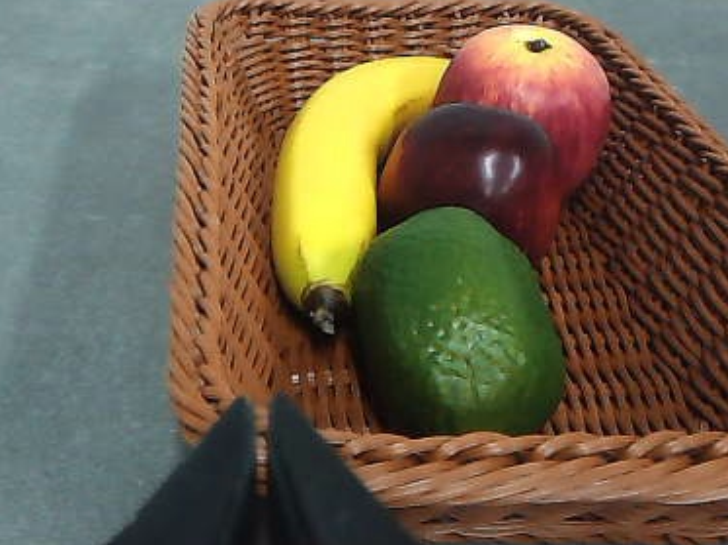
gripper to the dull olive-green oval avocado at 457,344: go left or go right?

Right for the dull olive-green oval avocado at 457,344.

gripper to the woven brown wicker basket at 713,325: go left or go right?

Right for the woven brown wicker basket at 713,325.

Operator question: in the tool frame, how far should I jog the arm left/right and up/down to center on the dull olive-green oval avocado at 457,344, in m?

Go 0.051m right and 0.047m down.

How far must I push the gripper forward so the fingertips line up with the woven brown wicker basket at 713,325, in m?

The woven brown wicker basket at 713,325: 0.151m.

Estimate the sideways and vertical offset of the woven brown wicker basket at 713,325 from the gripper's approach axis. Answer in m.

The gripper should go 0.144m right and 0.064m down.

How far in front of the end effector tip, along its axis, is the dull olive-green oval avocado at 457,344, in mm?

It's 106mm.

